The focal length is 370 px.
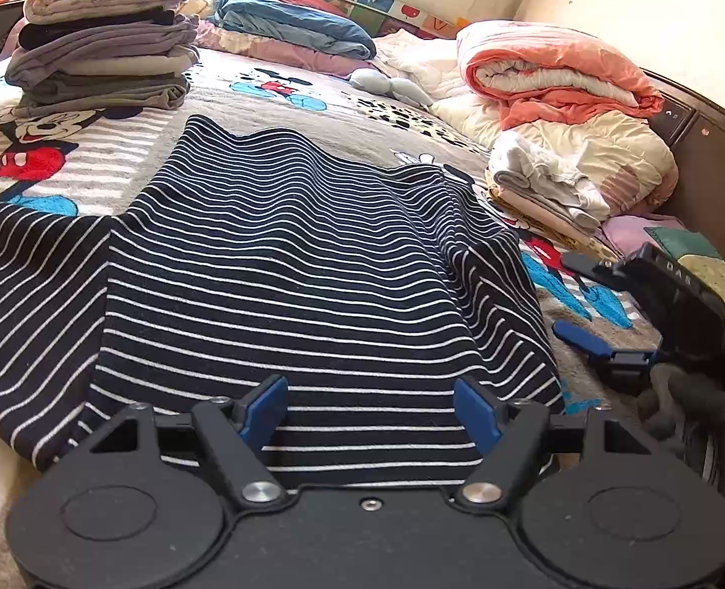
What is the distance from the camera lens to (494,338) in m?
0.226

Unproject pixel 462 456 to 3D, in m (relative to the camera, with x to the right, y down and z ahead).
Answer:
(0.048, 0.079, 0.165)

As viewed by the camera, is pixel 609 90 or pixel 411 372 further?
pixel 609 90

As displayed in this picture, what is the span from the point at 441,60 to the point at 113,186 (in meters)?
1.252

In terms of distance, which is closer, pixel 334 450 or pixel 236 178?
pixel 334 450

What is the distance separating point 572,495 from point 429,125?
2.921 feet

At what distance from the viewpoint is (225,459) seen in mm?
67

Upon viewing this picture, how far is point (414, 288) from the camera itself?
25.0 centimetres

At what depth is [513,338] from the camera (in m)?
0.220

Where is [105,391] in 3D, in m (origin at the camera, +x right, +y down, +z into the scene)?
(-0.104, 0.039, 0.121)

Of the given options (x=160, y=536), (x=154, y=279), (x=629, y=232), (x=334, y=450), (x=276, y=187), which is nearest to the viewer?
(x=160, y=536)

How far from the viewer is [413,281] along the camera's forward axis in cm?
25.5

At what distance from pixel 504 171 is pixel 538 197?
0.070 meters

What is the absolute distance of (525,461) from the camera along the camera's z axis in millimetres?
66

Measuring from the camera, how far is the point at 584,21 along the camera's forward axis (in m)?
1.091

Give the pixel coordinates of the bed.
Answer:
(361, 124)

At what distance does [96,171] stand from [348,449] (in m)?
0.283

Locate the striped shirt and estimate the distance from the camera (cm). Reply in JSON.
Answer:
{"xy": [291, 274], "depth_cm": 21.8}

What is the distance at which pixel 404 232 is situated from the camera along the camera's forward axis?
0.982ft
